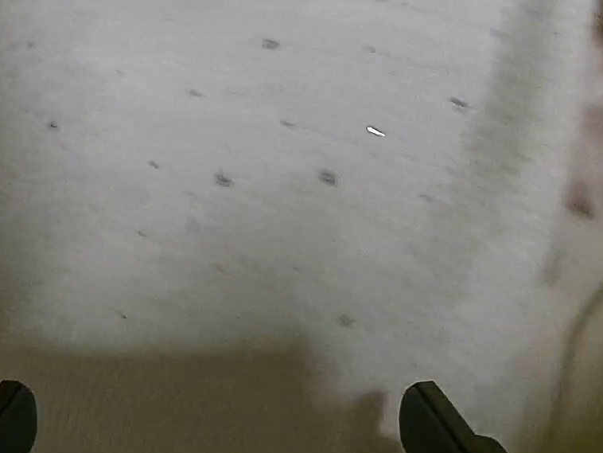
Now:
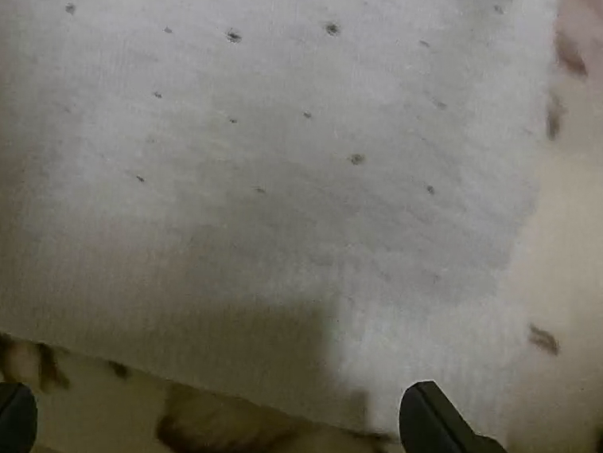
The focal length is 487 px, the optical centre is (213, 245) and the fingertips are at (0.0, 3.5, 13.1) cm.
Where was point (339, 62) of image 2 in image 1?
[334, 216]
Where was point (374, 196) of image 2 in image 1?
[362, 362]
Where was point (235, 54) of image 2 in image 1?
[226, 201]
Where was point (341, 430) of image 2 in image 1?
out of view
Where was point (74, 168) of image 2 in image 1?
[57, 297]
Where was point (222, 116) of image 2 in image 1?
[209, 265]
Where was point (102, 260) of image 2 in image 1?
[86, 394]
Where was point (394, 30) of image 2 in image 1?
[396, 183]
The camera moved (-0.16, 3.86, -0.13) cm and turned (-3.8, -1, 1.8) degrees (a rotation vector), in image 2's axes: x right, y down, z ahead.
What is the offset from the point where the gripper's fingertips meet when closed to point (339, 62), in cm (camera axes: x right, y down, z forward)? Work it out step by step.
Match in image 1: (334, 216)
Lens distortion: too large to triangulate
Estimated depth ~ 14.1 cm
Right of the camera ~ 3.9 cm
Down from the camera ~ -5.7 cm
Offset = (right, down, depth) - fingertips = (3.9, -5.7, 14.1) - (0.0, 3.5, 13.1) = (3.9, -9.2, 1.0) cm
Between the fingers? no
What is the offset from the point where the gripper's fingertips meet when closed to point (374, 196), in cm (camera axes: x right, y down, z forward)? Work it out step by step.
Match in image 1: (362, 362)
Lens distortion: small
Corrected for the turn = (362, 362) rotated by (3.8, 1, -1.8) degrees = (372, 324)
Parallax in y = 324 - 196 = 128 px
Pixels from centre = 324 - 245 = 79 px
Depth = (focal length * move down - pixels from centre * move ahead) / parallax = (487 * 3.86 - 79 * (-0.13)) / 128 = (1879.82 - (-10.27)) / 128 = 1890.09 / 128 = 14.8 cm
Right of the camera ~ 5.1 cm
Down from the camera ~ -1.6 cm
Offset = (right, down, depth) - fingertips = (5.1, -1.6, 14.8) - (0.0, 3.5, 13.1) = (5.1, -5.1, 1.7) cm
Between the fingers? no
